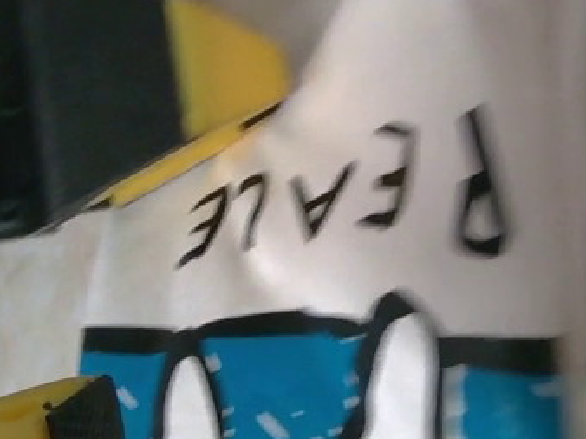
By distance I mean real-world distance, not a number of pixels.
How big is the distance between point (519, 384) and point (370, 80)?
0.252ft

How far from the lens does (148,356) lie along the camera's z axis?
21.9cm

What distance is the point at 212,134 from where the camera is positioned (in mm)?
171

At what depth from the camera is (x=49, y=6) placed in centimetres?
15.9

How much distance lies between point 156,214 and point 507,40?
13.5 centimetres

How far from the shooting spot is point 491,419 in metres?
0.128

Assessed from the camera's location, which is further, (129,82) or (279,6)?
(279,6)

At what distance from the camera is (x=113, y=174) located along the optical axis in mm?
162

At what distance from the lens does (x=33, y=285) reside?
1.116 feet

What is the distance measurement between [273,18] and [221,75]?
0.056 meters

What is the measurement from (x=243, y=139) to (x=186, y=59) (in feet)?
0.153

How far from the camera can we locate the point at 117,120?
16.2 cm

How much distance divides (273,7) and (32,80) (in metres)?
0.087

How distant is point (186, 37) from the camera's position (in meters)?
0.166

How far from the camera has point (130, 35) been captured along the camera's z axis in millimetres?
163

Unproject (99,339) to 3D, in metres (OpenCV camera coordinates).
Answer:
(-0.062, 0.038, 0.236)

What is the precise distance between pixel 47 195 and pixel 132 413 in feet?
0.279

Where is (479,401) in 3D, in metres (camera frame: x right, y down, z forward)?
(0.036, 0.035, 0.130)

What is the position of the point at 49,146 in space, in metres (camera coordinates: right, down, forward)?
(-0.054, -0.017, 0.159)
